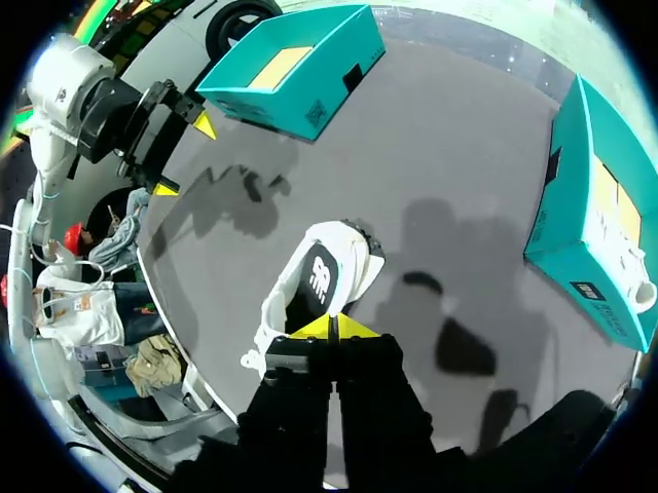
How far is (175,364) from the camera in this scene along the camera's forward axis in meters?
1.172

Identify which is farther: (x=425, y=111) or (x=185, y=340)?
(x=185, y=340)

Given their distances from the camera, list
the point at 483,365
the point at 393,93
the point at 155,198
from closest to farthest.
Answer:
the point at 483,365
the point at 393,93
the point at 155,198

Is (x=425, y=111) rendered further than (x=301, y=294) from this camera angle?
Yes

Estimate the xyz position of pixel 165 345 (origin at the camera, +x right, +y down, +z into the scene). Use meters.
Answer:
(-1.402, 0.908, 1.232)

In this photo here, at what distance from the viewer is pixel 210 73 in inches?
15.27

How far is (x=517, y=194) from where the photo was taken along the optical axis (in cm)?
23.6

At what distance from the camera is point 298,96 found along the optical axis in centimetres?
28.3

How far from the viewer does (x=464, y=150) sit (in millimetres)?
276

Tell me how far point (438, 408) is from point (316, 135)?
51.0 cm

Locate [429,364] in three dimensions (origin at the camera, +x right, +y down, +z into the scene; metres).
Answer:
(0.135, 0.181, 0.250)

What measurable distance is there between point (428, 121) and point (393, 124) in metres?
0.061

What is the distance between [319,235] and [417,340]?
0.652ft

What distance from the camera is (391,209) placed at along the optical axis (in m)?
0.307

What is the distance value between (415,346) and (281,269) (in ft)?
0.803

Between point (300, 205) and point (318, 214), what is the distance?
0.037 meters

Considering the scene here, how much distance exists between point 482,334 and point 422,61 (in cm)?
51.9

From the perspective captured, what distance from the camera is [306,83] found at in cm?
27.8

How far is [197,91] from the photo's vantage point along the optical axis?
387 millimetres

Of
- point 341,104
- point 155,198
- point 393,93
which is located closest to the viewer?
point 393,93

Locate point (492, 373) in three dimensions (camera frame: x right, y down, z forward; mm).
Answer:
(235, 203, 209)

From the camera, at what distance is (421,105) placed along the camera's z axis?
31.2cm
